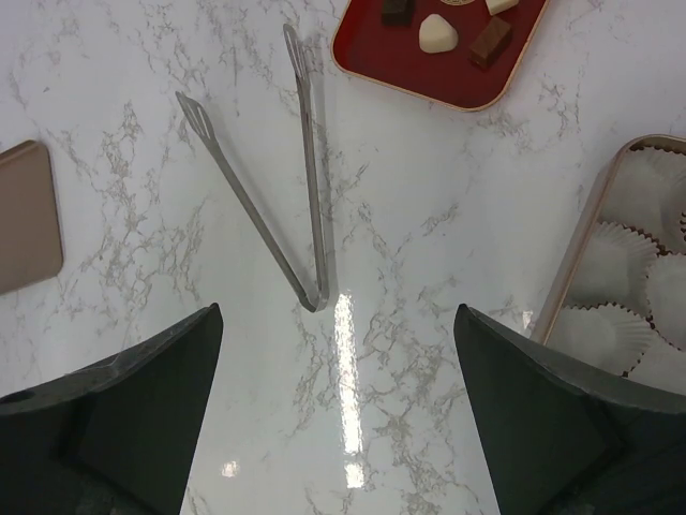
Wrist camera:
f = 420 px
Question: The spot at (161, 128) from the chocolate at pixel (437, 34), distance? Answer in a sentence.
Answer: It comes to 31.9 cm.

Question: The spot at (86, 293) from the spot at (383, 160), distance? Answer in a sentence.
Answer: It comes to 39.5 cm.

Question: The spot at (57, 234) from the spot at (437, 497), distance? Answer in a sentence.
Answer: It comes to 53.3 cm.

Question: The spot at (237, 427) from the spot at (343, 222), distance? Answer in a sentence.
Answer: It comes to 23.6 cm.

Question: Range to the spot at (437, 497)? Answer in a sentence.
Answer: It's roughly 35.7 cm from the lens.

Question: Tell me the distance between the camera and the chocolate at pixel (437, 34). Tell me briefly.
Answer: About 36.1 cm.

